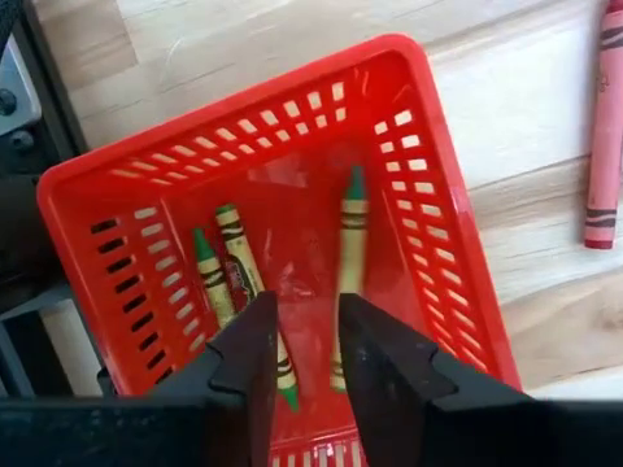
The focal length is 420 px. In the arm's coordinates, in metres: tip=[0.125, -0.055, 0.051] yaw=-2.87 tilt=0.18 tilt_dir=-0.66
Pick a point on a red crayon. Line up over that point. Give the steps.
Red crayon: pixel (606, 131)
Where the gripper would land: (313, 253)
Error right in the image: about 0.103 m
Error up in the image: about 0.047 m
Image right, in the arm's axes = (cos(yaw), sin(yaw)) = (cos(-2.87), sin(-2.87)) = (-0.963, -0.268)
Image up, in the arm's axes = (-sin(yaw), cos(yaw)) = (0.268, -0.963)
Move = error right * image right + error up * image up = 0.103 * (-0.963, -0.268) + 0.047 * (0.268, -0.963) = (-0.087, -0.073) m
Goal = tip + move = (0.125, -0.055) + (-0.087, -0.073) = (0.038, -0.128) m
Distance to move = sqrt((-0.087)^2 + (-0.073)^2) = 0.114 m
Lined up already (within 0.02 m)? 0.114 >= 0.02, so no
